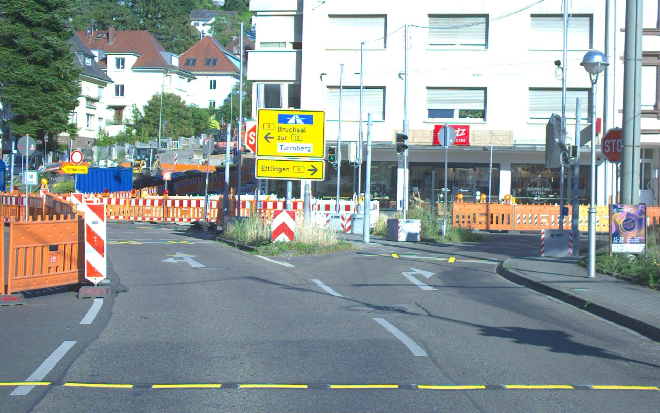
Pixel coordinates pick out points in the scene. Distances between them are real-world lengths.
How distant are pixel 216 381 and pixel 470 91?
40.4 metres

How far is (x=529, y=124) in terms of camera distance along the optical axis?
48079mm

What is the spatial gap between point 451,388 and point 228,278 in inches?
425

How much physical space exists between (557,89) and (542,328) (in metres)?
36.1

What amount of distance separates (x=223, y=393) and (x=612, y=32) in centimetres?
4151

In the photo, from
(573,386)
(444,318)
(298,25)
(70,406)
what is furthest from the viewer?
(298,25)

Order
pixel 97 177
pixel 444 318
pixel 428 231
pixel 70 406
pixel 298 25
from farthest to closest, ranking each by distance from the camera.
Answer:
pixel 97 177 > pixel 298 25 > pixel 428 231 > pixel 444 318 > pixel 70 406

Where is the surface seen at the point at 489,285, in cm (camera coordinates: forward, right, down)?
(1949, 267, 137)

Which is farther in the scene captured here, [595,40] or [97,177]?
[97,177]

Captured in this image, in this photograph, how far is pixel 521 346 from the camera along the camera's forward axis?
1161 cm

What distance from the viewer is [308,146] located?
29.1 meters

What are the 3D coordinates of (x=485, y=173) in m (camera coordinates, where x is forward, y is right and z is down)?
(48.54, 6.48, -1.19)

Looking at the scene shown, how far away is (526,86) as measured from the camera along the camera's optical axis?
158 feet

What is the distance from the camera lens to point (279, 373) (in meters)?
9.70

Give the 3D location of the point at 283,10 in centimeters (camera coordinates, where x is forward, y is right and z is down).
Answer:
(5075, -190, -822)

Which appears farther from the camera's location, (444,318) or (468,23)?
(468,23)

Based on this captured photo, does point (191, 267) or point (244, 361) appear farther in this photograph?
point (191, 267)

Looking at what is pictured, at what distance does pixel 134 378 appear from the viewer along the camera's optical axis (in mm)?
9524

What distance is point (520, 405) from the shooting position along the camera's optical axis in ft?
27.4

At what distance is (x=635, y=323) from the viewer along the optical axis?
13.6 metres

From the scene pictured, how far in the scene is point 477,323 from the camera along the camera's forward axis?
1360 cm

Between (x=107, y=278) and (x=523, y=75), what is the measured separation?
34.0 meters

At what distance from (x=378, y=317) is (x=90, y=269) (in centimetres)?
484
